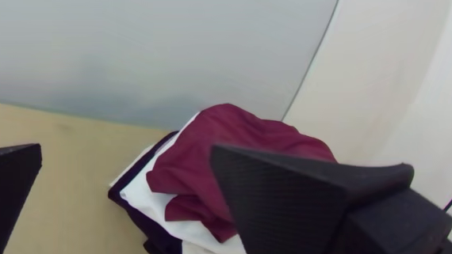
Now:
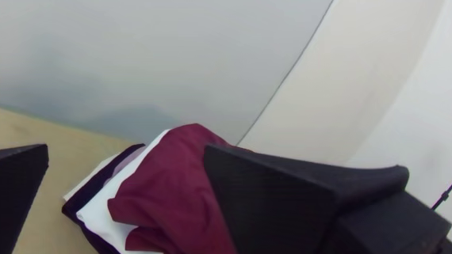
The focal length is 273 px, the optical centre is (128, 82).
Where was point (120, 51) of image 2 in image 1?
[152, 45]
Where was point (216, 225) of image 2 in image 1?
hidden
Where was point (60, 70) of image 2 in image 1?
[98, 70]
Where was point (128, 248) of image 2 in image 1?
[167, 218]
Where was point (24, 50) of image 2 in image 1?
[62, 55]
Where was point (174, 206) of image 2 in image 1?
[207, 173]
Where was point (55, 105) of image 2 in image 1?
[98, 104]
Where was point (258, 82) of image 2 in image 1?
[289, 62]
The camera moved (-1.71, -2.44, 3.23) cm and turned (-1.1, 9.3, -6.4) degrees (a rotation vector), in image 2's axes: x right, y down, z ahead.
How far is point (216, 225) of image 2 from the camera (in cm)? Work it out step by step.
In image 1: hidden, so can't triangulate
Estimated depth: about 22.3 cm
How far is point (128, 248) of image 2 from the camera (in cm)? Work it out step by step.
In image 1: (167, 218)
Lens distortion: too large to triangulate
Estimated depth: about 24.2 cm
